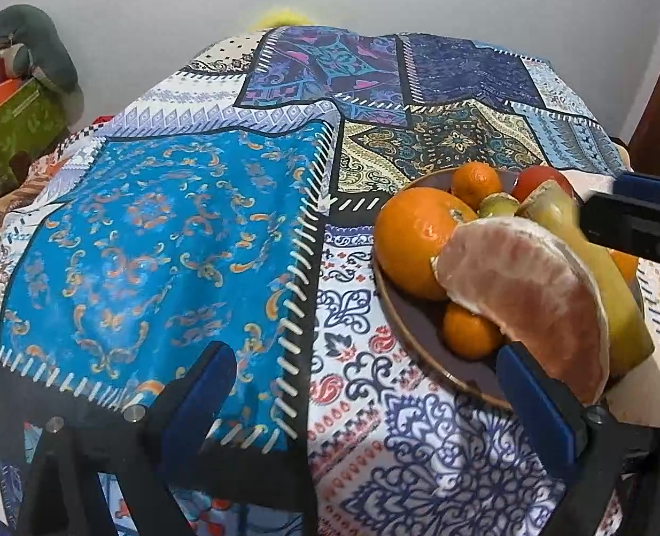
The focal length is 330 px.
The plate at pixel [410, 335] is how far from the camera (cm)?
Maybe 14.9 centimeters.

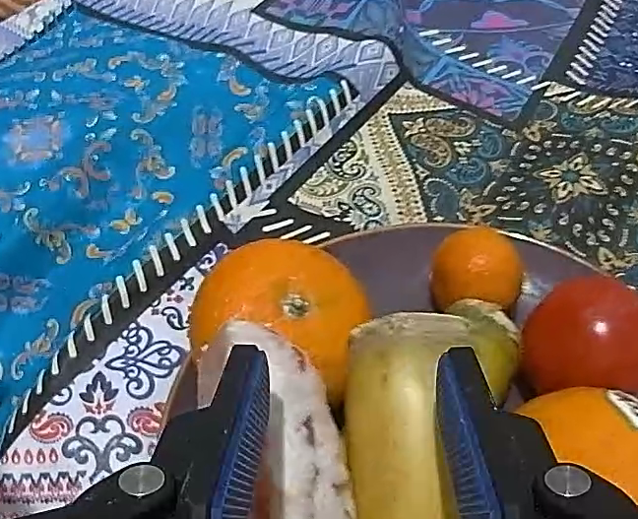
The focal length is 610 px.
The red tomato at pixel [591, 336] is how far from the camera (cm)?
Maybe 18.0 centimeters.

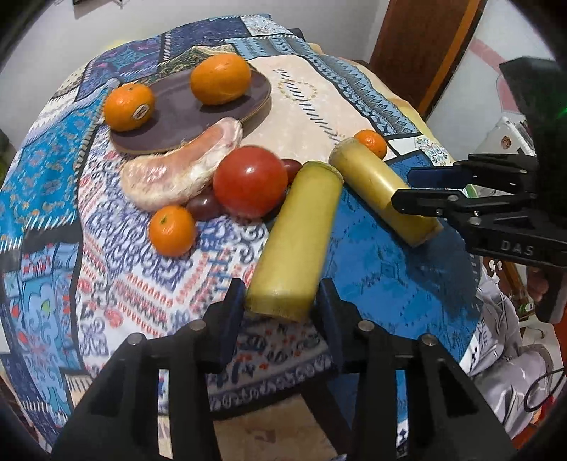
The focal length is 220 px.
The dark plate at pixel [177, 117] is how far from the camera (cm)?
Maybe 19.6 centimeters.

